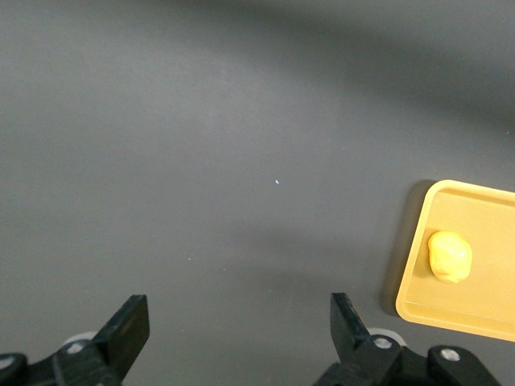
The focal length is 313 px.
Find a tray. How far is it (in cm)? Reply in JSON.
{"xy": [415, 280], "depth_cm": 57.6}
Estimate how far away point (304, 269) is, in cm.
57.7
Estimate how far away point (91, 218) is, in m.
0.568
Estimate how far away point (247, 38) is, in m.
0.521
